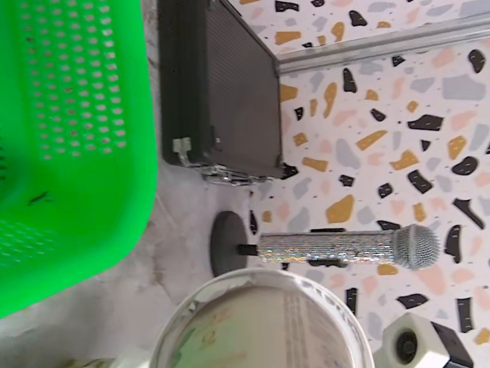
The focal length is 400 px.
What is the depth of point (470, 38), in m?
0.714
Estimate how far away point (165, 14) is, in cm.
46.9
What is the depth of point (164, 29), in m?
0.469
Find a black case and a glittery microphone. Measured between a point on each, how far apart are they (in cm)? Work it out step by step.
Black case: pixel (221, 129), depth ≈ 48.4 cm
Glittery microphone: pixel (407, 248), depth ≈ 46.0 cm
Offset across the image ≈ 25.3 cm
Depth offset = 48.4 - 46.0 = 2.4 cm
Straight-line distance = sqrt(offset across the image^2 + depth offset^2) = sqrt(25.3^2 + 2.4^2) = 25.4 cm
